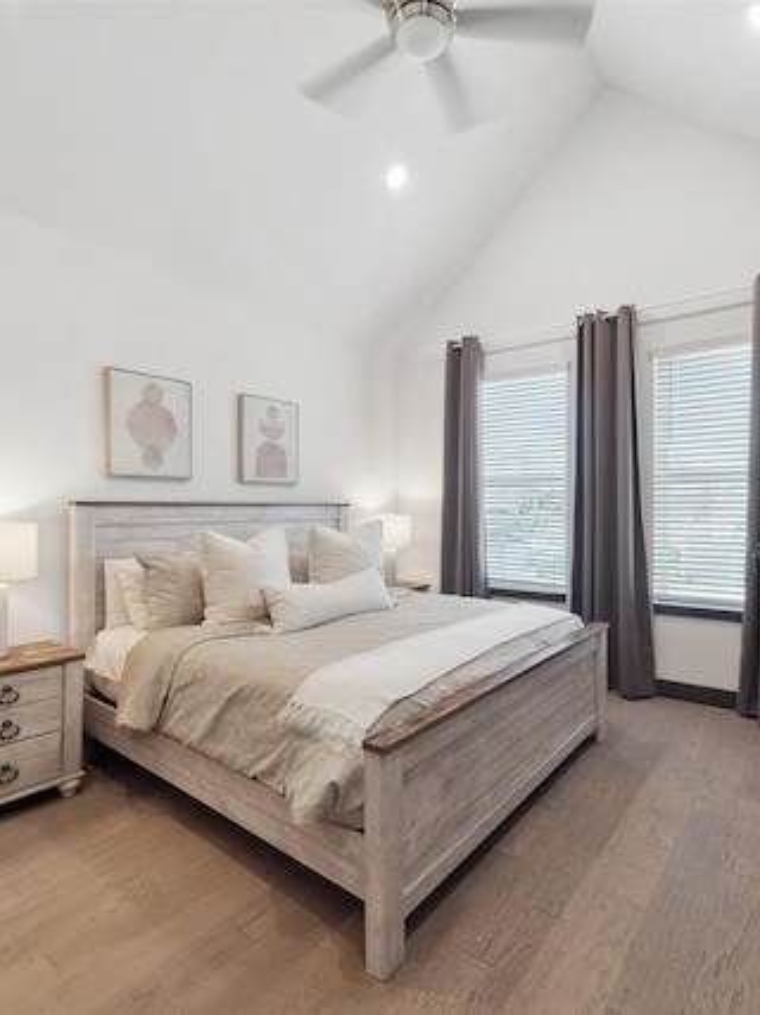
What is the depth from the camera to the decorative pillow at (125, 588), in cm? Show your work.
Opposite edges: (124, 557), (127, 625)
Physical size across the view ≈ 35.1 cm
Apparent size = √((127 - 124)² + (625 - 557)²) = 68 px
Focal length ≈ 570 px
Distance = focal length · physical size / apparent size = 570 · 35.1 / 68 = 294.2 cm
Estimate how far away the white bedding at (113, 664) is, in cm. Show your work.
Opposite edges: (130, 625), (100, 690)
Physical size across the view ≈ 34.7 cm
Apparent size = √((130 - 100)² + (690 - 625)²) = 72 px
Distance = focal length · physical size / apparent size = 570 · 34.7 / 72 = 274.7 cm
